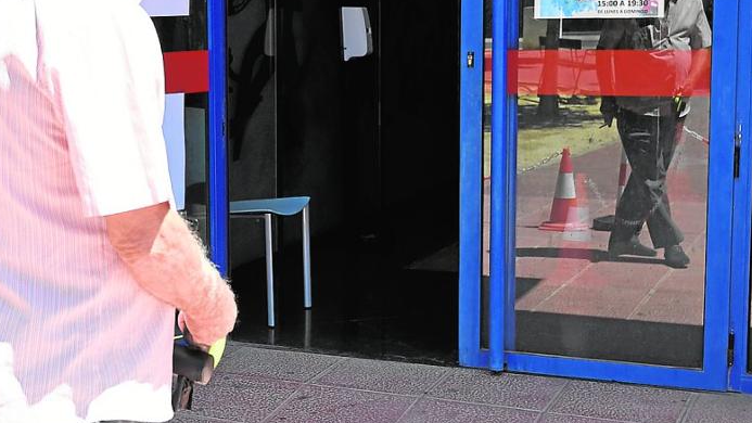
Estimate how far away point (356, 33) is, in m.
9.15
